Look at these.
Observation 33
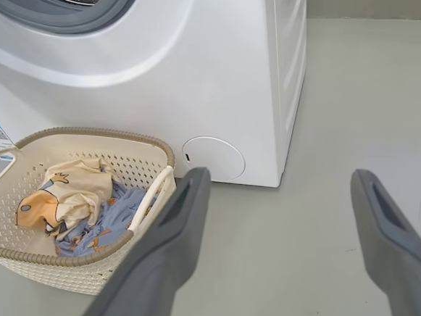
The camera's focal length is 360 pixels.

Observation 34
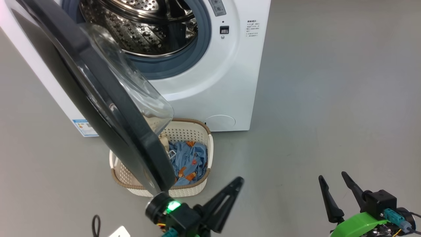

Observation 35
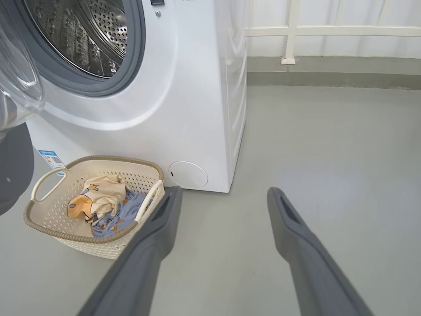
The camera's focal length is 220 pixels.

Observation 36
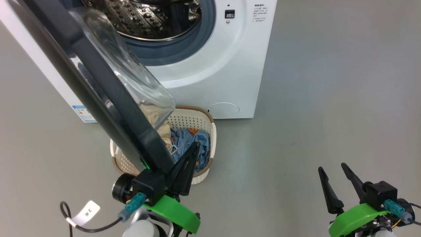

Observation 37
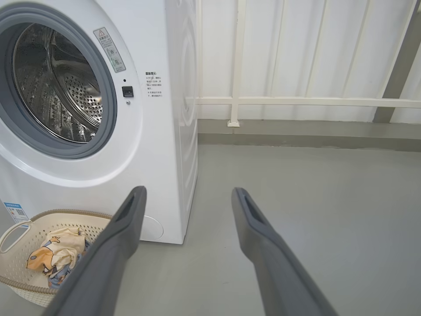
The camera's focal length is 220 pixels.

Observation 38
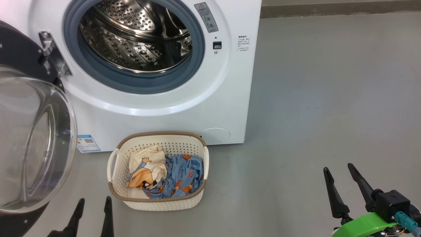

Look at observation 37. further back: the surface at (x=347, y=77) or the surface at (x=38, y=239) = the surface at (x=347, y=77)
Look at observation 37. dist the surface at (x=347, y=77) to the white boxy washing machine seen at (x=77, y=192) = 132 cm
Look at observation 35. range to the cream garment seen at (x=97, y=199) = 53 cm
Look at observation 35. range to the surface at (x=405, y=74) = 91 cm
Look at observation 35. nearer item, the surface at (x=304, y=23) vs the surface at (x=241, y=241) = the surface at (x=241, y=241)
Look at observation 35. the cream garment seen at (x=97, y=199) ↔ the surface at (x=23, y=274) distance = 24 cm
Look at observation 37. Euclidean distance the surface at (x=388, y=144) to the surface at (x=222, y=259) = 110 cm
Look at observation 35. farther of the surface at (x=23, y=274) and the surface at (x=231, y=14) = the surface at (x=23, y=274)
